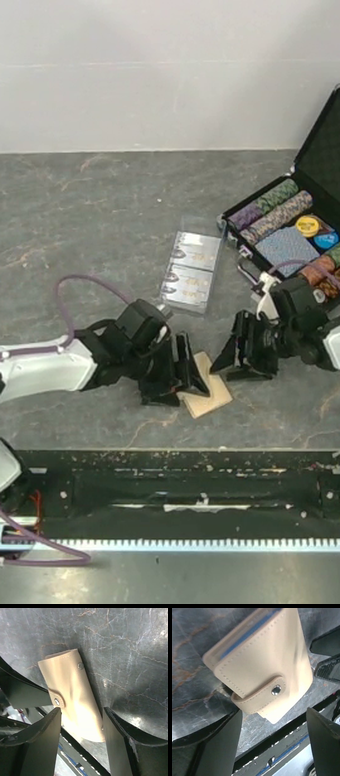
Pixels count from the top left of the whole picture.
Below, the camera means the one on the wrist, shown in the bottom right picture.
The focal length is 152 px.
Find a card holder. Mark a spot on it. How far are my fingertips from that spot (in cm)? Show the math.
Where the fingertips would meet: at (273, 711), depth: about 14.9 cm
Card holder: at (265, 671), depth: about 11.7 cm
Ahead = object depth - fingertip depth = 11.7 - 14.9 = -3.2 cm
Right of the fingertips: about -0.6 cm
Down from the fingertips: about -3.5 cm
Distance = sqrt(ahead^2 + right^2 + down^2) = sqrt((-3.2)^2 + (-0.6)^2 + (-3.5)^2) = 4.8 cm
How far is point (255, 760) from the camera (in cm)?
23.7
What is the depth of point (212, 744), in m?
0.078
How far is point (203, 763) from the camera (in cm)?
6.9
